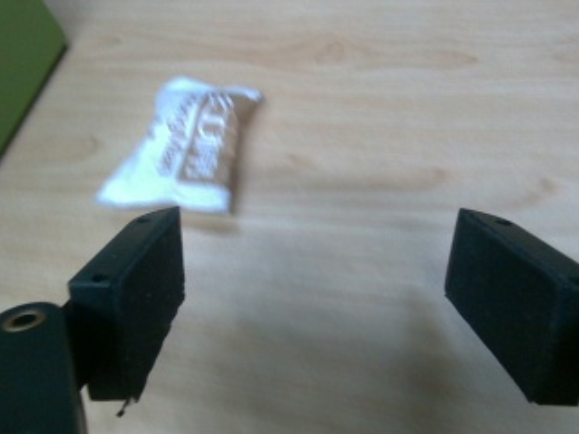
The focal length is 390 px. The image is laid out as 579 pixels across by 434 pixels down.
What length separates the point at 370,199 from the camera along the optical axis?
13.5cm

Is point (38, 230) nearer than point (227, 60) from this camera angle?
Yes

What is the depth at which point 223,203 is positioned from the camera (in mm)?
135

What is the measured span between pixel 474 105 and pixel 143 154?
0.412ft

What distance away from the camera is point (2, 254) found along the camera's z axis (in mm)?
139

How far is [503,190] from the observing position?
13.2cm

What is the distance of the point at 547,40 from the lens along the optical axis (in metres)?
0.16

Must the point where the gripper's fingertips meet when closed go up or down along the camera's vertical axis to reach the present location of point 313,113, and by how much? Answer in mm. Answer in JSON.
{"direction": "up", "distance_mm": 47}

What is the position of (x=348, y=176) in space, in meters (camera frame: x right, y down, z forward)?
(0.021, -0.014, 0.140)

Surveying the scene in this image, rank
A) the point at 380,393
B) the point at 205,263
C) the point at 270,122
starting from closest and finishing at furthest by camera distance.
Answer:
the point at 380,393, the point at 205,263, the point at 270,122

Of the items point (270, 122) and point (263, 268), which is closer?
point (263, 268)

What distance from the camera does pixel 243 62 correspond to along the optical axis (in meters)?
0.17

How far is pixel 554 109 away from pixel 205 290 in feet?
0.46

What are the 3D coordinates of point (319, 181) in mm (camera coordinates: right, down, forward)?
(10, -13, 140)

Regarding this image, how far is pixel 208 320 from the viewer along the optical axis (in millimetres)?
121

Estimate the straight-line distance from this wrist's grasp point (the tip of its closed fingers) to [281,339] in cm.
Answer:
3.1

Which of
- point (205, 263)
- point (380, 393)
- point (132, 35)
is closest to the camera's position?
point (380, 393)

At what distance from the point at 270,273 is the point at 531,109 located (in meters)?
0.11

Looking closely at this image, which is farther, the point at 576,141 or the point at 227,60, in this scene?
the point at 227,60

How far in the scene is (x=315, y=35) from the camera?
17.7cm

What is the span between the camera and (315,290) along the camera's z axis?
122 mm

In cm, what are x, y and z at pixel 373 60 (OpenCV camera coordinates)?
(3.5, -6.6, 16.6)

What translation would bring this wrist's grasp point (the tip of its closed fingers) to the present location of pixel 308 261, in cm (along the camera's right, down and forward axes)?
(0.1, 0.8, 1.4)

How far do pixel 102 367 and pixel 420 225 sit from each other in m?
0.10

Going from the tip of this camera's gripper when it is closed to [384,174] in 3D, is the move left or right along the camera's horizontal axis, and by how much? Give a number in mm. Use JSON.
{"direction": "right", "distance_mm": 28}

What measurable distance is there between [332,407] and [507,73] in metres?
0.14

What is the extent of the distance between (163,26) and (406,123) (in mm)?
129
